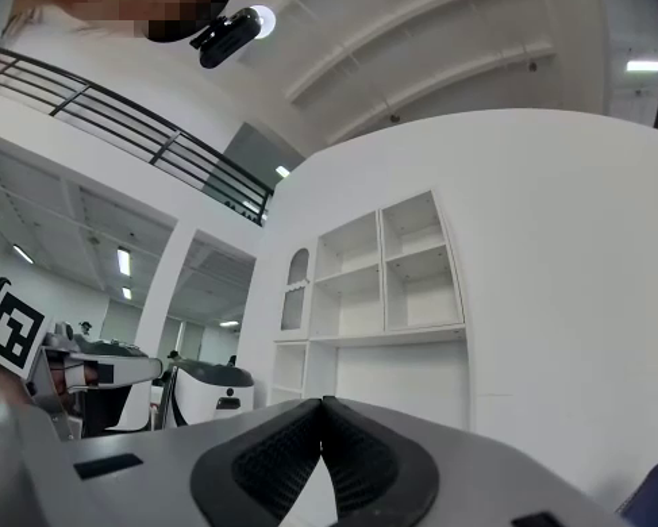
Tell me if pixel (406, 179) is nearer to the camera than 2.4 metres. Yes
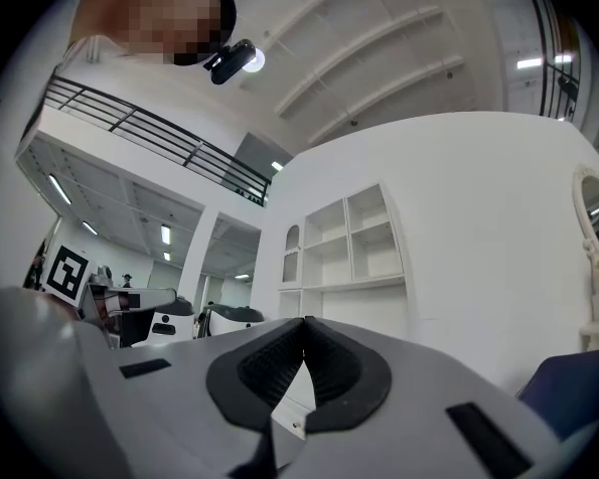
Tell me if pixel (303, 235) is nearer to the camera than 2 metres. Yes
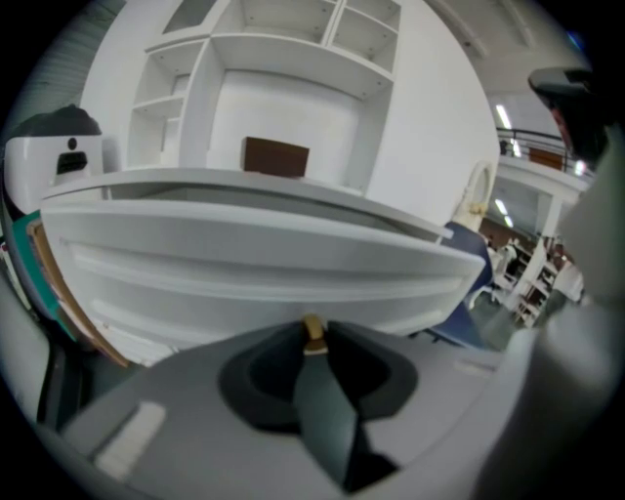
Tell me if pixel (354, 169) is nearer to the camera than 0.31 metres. No
